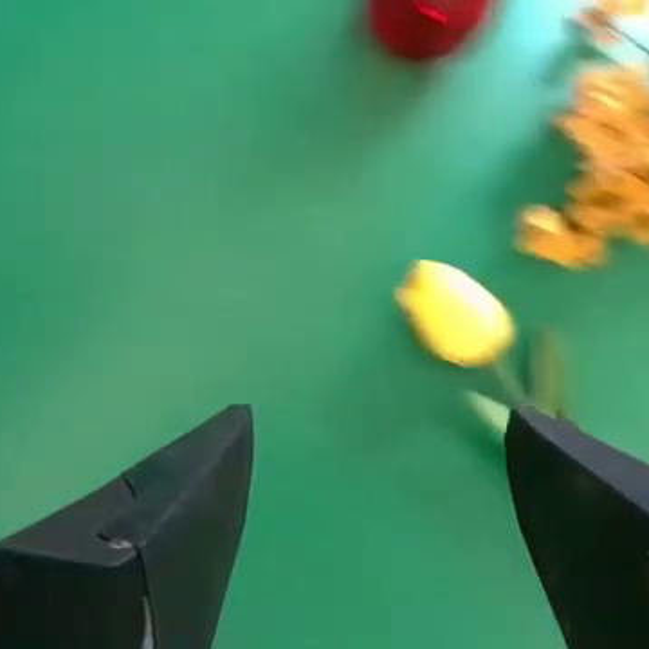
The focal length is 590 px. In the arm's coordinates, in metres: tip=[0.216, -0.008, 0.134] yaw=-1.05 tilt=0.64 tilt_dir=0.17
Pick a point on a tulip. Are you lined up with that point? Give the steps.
Tulip: pixel (453, 310)
Going straight down, the gripper lands at: (251, 456)
Gap right in the image ≈ 0.084 m
Gap up in the image ≈ 0.062 m
Image right, in the arm's axes = (cos(yaw), sin(yaw)) = (cos(-1.05), sin(-1.05)) = (0.498, -0.867)
Image up, in the arm's axes = (-sin(yaw), cos(yaw)) = (0.867, 0.498)
Move = gap right * image right + gap up * image up = 0.084 * (0.498, -0.867) + 0.062 * (0.867, 0.498) = (0.096, -0.042) m
New position = tip + move = (0.216, -0.008) + (0.096, -0.042) = (0.312, -0.050) m
Length of the move = sqrt(0.096^2 + (-0.042)^2) = 0.105 m
Lined up (within 0.02 m)? 0.105 >= 0.02, so no
